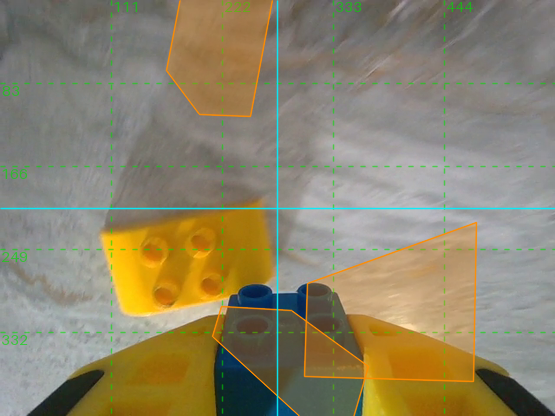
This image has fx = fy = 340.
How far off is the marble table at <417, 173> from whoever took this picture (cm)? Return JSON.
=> {"result_cm": 14.5}
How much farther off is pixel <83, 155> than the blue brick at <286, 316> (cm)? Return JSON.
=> {"result_cm": 4.4}
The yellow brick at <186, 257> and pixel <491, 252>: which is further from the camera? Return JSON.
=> {"result": "pixel <491, 252>"}
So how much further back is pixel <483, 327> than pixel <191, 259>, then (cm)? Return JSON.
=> {"result_cm": 4.7}
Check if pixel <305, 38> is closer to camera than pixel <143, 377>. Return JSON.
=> {"result": false}
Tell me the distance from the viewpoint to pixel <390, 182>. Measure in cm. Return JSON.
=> {"result_cm": 14.5}
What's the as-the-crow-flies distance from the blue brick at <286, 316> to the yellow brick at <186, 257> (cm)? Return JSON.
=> {"result_cm": 4.7}
